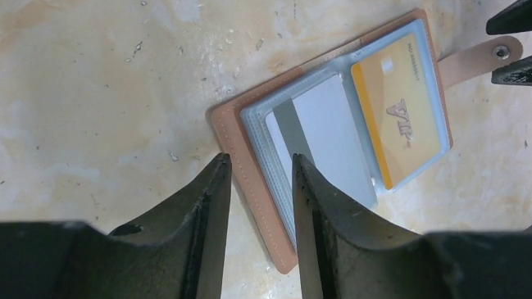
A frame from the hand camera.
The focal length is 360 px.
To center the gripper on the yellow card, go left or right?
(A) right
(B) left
(A)
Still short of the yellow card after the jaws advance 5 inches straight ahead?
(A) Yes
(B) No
(B)
